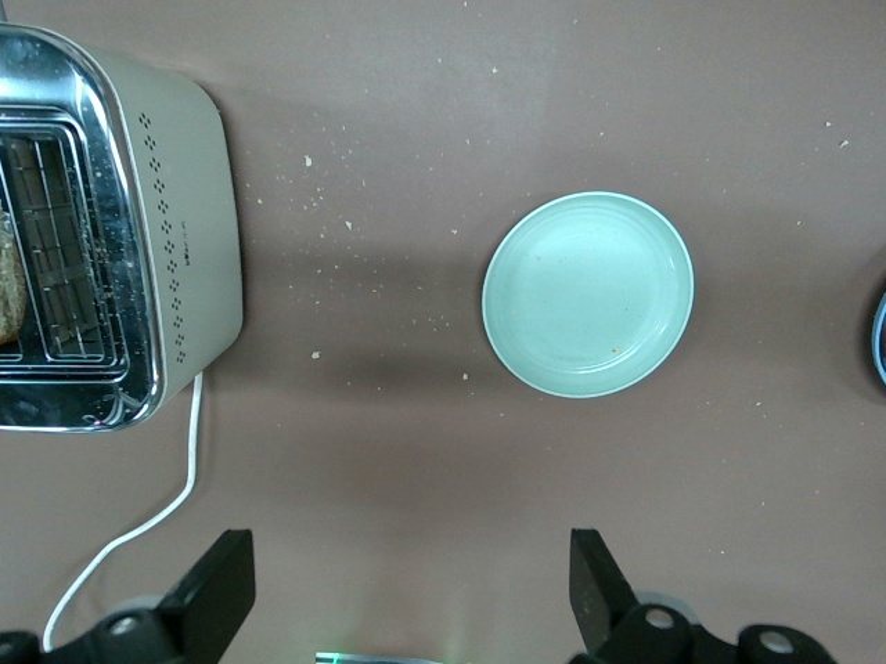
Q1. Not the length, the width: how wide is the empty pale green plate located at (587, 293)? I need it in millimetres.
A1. 201 mm

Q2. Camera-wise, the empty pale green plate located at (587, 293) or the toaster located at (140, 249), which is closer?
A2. the toaster

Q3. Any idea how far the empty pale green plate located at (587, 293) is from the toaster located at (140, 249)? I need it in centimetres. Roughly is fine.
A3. 38 cm

